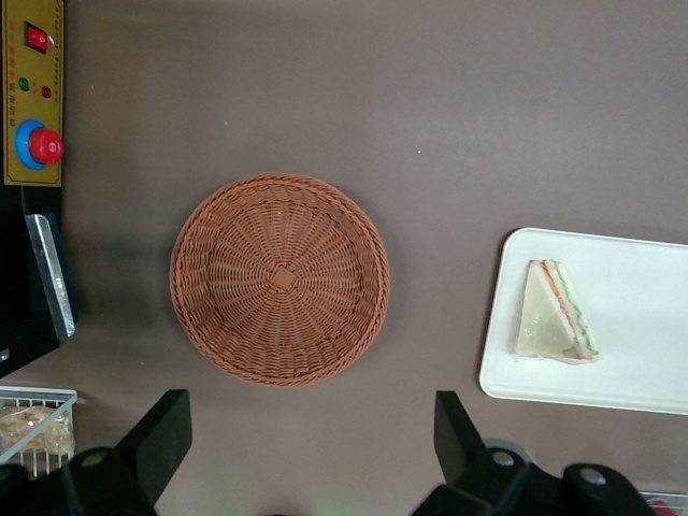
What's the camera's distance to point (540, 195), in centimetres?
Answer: Close to 58.7 centimetres.
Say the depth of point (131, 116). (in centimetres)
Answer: The camera is 56.1 centimetres from point (131, 116).
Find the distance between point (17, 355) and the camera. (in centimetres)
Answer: Around 50.7 centimetres.
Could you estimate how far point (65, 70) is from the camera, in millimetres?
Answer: 548 millimetres from the camera.
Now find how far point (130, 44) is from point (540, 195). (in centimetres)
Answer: It comes to 59.0 centimetres.
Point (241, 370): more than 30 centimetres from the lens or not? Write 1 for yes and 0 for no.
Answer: 1
